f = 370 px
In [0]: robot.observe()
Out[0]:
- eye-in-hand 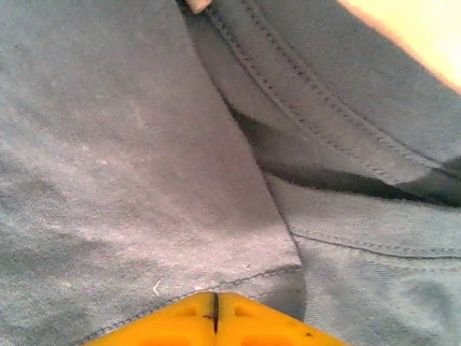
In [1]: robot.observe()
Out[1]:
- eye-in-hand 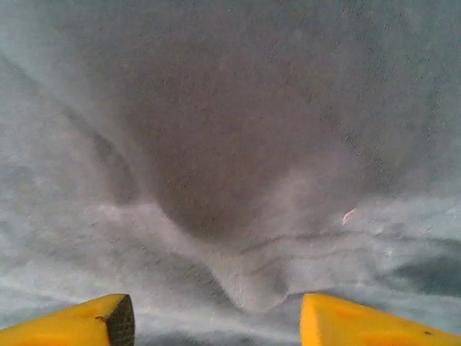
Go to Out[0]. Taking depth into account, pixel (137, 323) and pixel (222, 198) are 2 in apart.
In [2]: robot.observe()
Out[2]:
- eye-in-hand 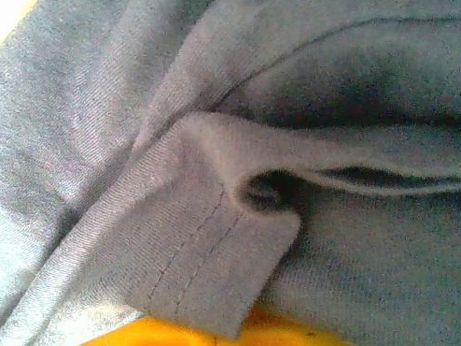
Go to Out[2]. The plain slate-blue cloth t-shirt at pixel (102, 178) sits 4 in from the camera.
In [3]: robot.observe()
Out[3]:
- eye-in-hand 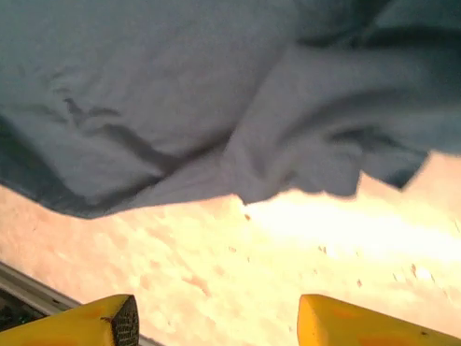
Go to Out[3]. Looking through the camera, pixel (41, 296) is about 17 in away.
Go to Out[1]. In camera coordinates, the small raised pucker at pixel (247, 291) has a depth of 5 in.
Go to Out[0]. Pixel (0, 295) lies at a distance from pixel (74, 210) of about 2 in.
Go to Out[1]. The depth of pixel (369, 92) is 4 in.
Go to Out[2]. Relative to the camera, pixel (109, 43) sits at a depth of 3 in.
